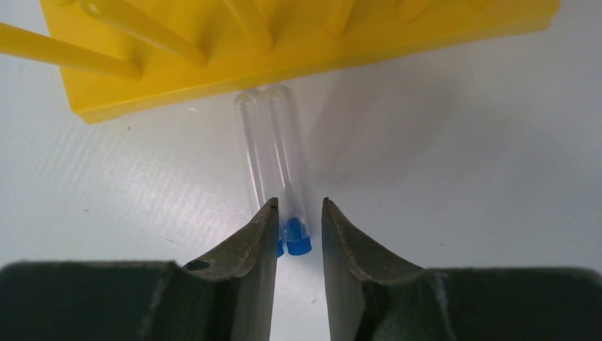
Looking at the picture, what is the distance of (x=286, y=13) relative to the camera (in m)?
0.135

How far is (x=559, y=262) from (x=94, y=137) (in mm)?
255

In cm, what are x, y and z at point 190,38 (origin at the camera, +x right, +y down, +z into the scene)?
(-5.1, -6.0, 13.8)

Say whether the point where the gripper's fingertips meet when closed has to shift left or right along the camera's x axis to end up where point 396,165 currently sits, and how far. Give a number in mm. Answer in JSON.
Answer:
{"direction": "right", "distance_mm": 49}

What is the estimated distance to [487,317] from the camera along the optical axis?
0.031 metres

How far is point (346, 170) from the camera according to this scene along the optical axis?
0.158 meters

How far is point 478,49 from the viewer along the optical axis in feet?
0.483

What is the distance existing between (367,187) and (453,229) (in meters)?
0.051

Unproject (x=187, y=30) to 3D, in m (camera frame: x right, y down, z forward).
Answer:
(-0.053, -0.063, 0.137)

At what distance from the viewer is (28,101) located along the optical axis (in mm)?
159

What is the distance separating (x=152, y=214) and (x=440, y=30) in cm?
16.9

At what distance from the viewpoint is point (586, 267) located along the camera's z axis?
160mm

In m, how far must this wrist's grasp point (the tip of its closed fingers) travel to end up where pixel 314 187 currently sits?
0.015

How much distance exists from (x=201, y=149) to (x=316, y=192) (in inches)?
2.52

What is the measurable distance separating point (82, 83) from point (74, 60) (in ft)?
0.155

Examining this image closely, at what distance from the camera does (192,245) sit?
16.7 cm

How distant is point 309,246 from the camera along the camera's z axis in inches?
6.27

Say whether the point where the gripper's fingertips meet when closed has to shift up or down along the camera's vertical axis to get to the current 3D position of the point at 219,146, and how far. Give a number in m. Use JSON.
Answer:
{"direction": "up", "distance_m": 0.029}

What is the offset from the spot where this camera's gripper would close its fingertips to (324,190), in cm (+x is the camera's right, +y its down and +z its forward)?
(1.3, -0.7, 1.0)

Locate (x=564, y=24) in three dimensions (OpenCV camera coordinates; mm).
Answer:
(124, -70, 145)

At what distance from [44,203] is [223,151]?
105 millimetres

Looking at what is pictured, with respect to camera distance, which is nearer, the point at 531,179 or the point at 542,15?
the point at 542,15

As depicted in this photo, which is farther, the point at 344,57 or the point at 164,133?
the point at 164,133

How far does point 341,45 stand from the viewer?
136mm

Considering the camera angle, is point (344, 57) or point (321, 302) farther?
point (321, 302)
